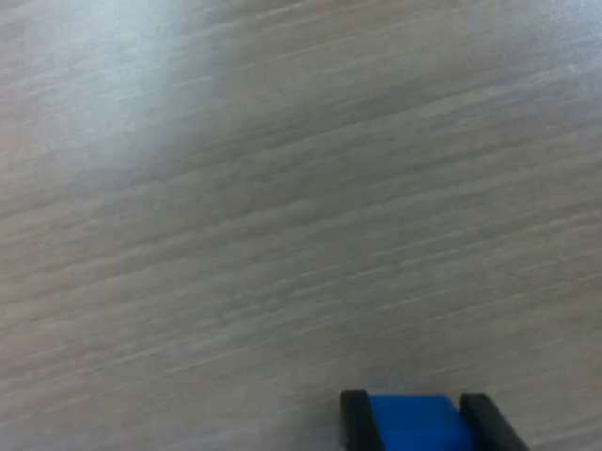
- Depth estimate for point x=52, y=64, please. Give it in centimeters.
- 16.5 cm
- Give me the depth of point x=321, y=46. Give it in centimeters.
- 16.3 cm
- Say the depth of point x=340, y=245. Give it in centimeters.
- 16.8 cm
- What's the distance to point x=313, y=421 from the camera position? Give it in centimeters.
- 17.2 cm
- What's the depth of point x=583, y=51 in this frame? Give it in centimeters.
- 16.2 cm
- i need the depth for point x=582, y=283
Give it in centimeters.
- 16.7 cm
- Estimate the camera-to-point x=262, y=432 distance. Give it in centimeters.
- 17.3 cm
